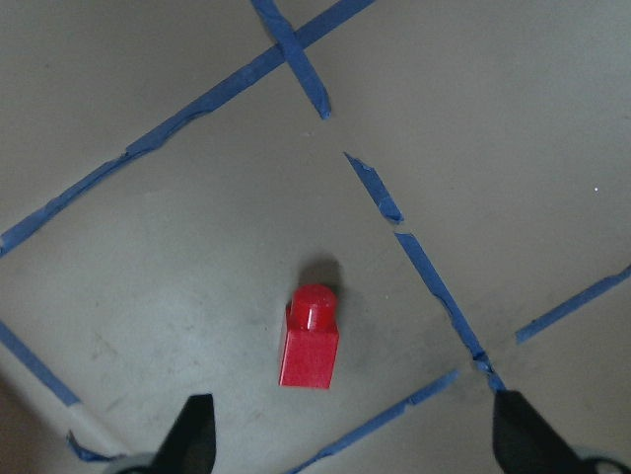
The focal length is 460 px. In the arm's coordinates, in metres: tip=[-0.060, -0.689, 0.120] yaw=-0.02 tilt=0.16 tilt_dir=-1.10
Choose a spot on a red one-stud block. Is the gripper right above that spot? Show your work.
Red one-stud block: at (310, 328)
Where the gripper would land: (324, 294)
Offset right in the picture ≈ -0.009 m
Offset up in the picture ≈ -0.016 m
Picture right, in the arm's axes = (cos(yaw), sin(yaw)) = (cos(-0.02), sin(-0.02)) = (1.000, -0.020)
Picture up, in the arm's axes = (-sin(yaw), cos(yaw)) = (0.020, 1.000)
Move = offset right × picture right + offset up × picture up = -0.009 × (1.000, -0.020) + (-0.016) × (0.020, 1.000) = (-0.009, -0.016) m
New position = tip + move = (-0.060, -0.689) + (-0.009, -0.016) = (-0.069, -0.705) m
Length of the move = √((-0.009)² + (-0.016)²) = 0.018 m
Lined up (within 0.02 m)? 0.018 < 0.02, so yes
